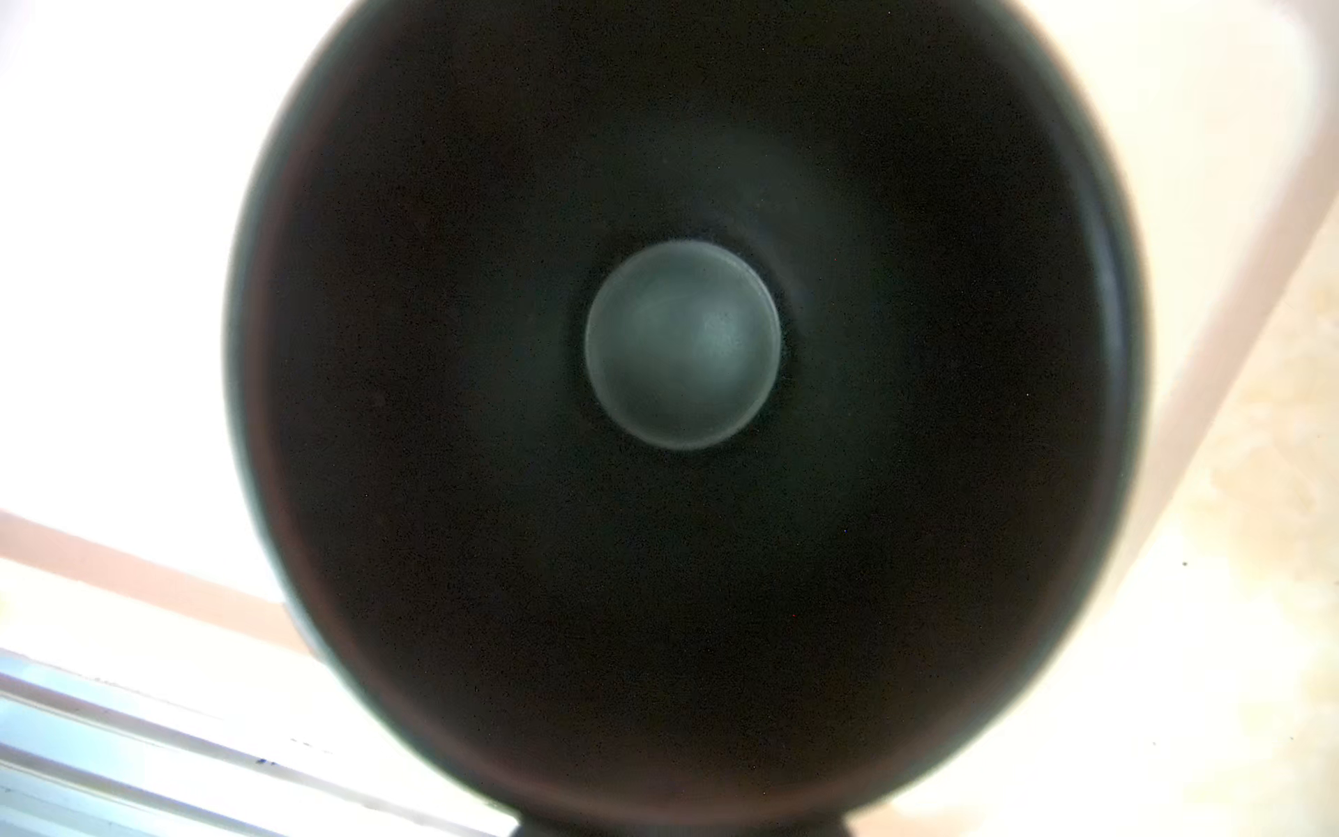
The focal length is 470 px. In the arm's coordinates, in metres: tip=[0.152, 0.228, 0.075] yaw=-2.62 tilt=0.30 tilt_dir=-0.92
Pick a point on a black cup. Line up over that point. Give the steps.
Black cup: at (708, 635)
Where the gripper would land: (677, 529)
Gap right in the image ≈ 0.007 m
Gap up in the image ≈ 0.018 m, after correcting for the viewing angle (in raw pixels, the point is below the landing spot)
Image right, in the arm's axes = (cos(yaw), sin(yaw)) = (cos(-2.62), sin(-2.62)) = (-0.867, -0.498)
Image up, in the arm's axes = (-sin(yaw), cos(yaw)) = (0.498, -0.867)
Move = gap right × image right + gap up × image up = 0.007 × (-0.867, -0.498) + 0.018 × (0.498, -0.867) = (0.003, -0.019) m
New position = tip + move = (0.152, 0.228) + (0.003, -0.019) = (0.155, 0.209) m
Length of the move = √(0.003² + (-0.019)²) = 0.019 m
Already lined up (within 0.02 m)? 0.019 < 0.02, so yes
